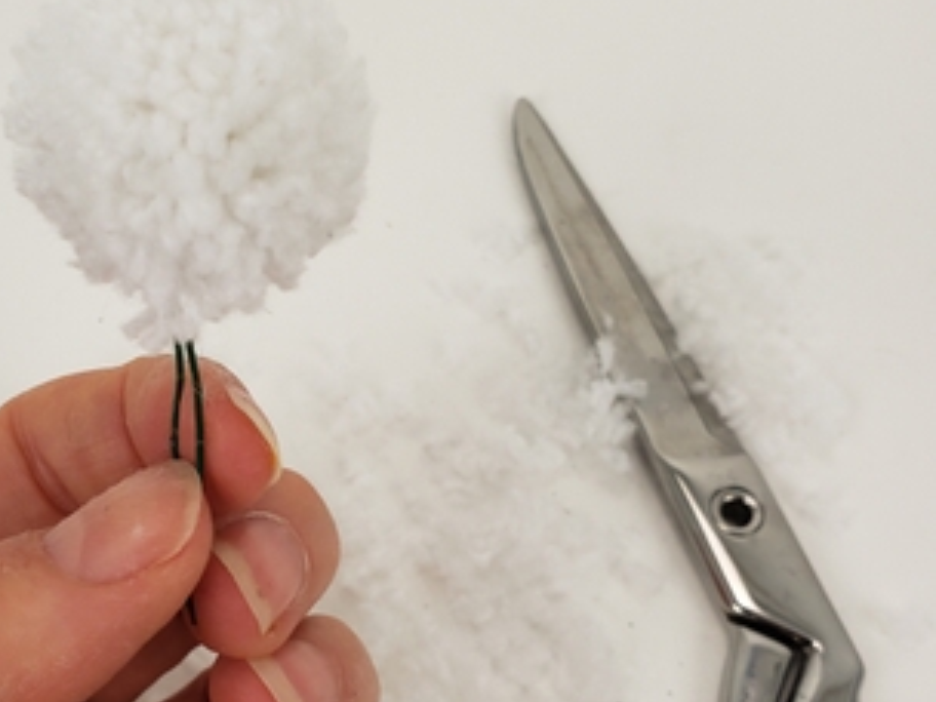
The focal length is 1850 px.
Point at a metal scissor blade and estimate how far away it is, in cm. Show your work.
Position in the image: (617, 300)
Edge pixels: (515, 112), (700, 447)
Size in the image = √((700 − 515)² + (447 − 112)²) = 383 px
True size ≈ 6.3 cm
Distance = focal length × true size ÷ size in the image = 1850 × 6.3 ÷ 383 = 30.4 cm
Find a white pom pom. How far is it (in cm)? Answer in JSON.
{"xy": [192, 133], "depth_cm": 20.7}
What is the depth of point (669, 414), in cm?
29.7
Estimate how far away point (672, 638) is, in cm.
29.6
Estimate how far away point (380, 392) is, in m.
0.32
